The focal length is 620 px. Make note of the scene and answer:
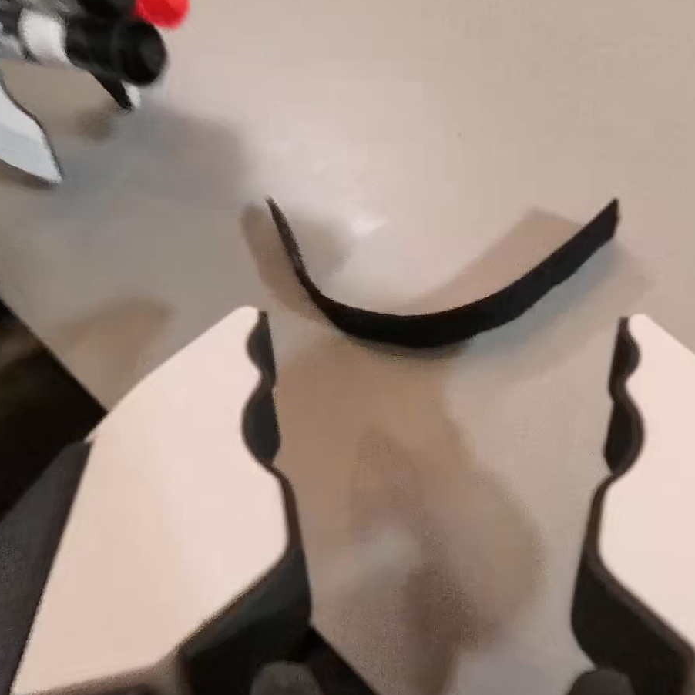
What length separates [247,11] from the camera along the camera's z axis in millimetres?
283

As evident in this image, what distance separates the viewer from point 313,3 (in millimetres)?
273

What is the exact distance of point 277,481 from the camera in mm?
86

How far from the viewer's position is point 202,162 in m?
0.26

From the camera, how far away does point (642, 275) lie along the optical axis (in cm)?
18.0

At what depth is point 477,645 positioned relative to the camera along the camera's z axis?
6.28 inches

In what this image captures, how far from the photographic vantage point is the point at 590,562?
0.230 feet
